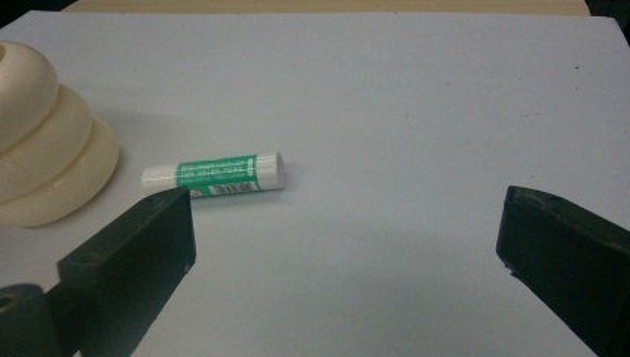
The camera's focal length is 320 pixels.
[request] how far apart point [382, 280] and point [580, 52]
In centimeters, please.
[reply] I'd say 26.5 centimeters.
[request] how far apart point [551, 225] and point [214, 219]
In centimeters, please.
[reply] I'd say 19.3 centimeters.
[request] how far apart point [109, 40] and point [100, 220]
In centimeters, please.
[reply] I'd say 30.7 centimeters.
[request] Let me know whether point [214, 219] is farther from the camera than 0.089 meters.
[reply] yes
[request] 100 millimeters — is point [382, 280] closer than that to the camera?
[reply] no
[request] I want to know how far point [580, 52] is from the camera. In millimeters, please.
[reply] The camera is 272 millimeters from point [580, 52].
